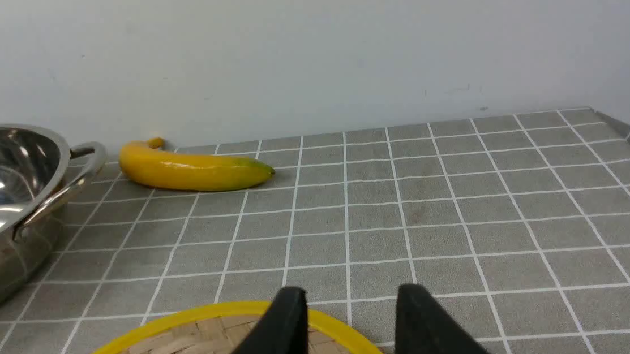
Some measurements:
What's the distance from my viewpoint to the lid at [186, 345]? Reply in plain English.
The depth of the lid at [186, 345] is 31.5 centimeters.
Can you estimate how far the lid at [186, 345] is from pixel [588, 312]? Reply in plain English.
The Euclidean distance from pixel [588, 312] to the lid at [186, 345] measures 25.2 centimeters.
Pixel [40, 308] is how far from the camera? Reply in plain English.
Pixel [40, 308] has a depth from the camera of 38.4 centimeters.
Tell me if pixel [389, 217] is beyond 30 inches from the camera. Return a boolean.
False
